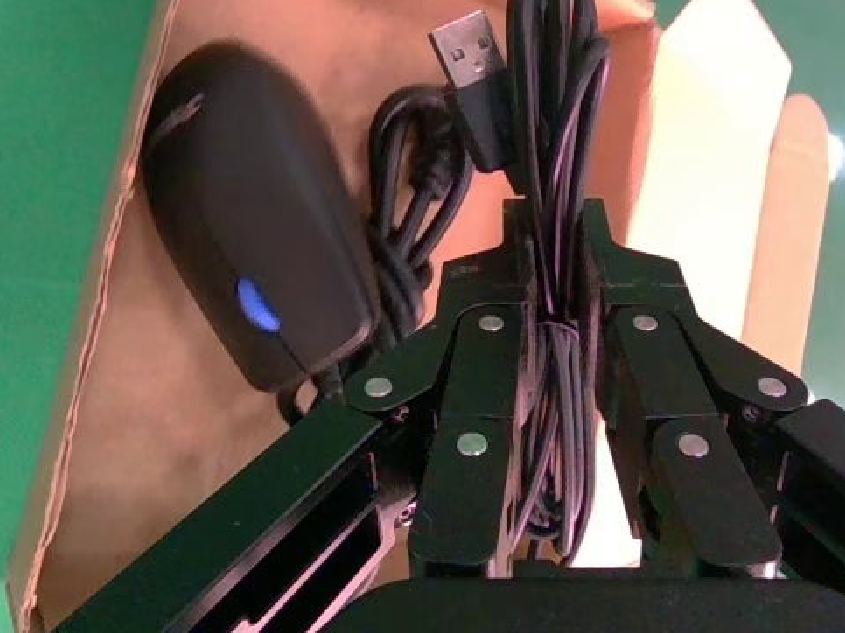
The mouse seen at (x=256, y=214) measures 55 mm across.
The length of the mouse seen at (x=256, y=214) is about 98 mm.
